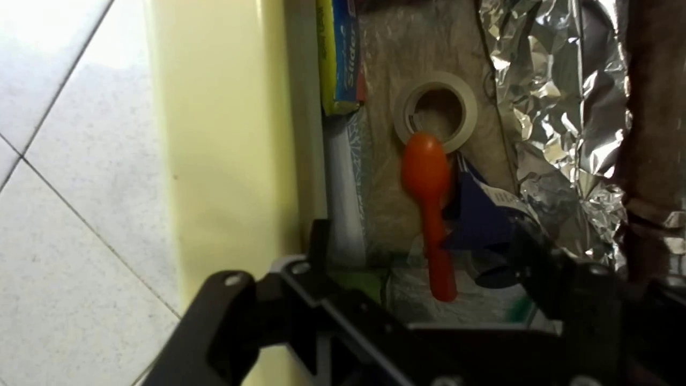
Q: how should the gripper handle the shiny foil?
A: Gently, it tears and crumples easily.
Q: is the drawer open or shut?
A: The drawer is open, with its contents showing.
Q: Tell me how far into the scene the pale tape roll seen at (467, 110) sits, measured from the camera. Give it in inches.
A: 10.5 inches
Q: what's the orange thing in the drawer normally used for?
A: It's a spoon, normally used for scooping or eating food.
